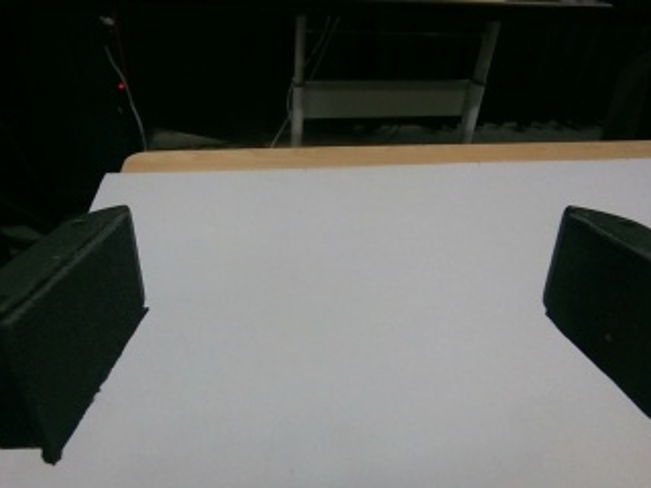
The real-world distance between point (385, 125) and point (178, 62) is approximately 1.1 m.
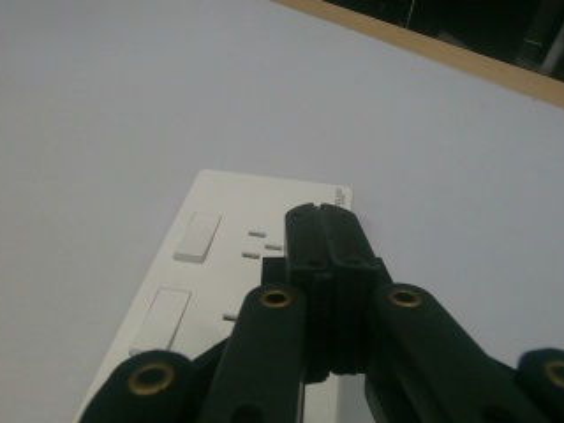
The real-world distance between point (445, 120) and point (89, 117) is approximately 0.3 m.
